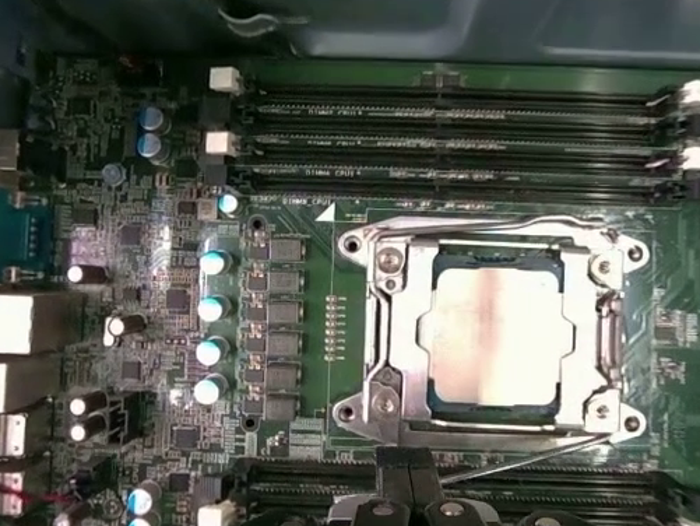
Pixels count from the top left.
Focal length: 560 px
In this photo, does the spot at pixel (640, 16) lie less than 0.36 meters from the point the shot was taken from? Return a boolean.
true
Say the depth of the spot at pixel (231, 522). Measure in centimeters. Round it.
Its depth is about 17 centimeters.
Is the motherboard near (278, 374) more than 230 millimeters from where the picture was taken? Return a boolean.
false
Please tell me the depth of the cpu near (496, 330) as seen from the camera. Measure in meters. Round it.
0.17 meters.
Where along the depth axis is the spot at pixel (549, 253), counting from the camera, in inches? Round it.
The camera is 7 inches from the spot at pixel (549, 253).
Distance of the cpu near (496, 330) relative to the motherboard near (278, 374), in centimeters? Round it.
Around 7 centimeters, point to point.
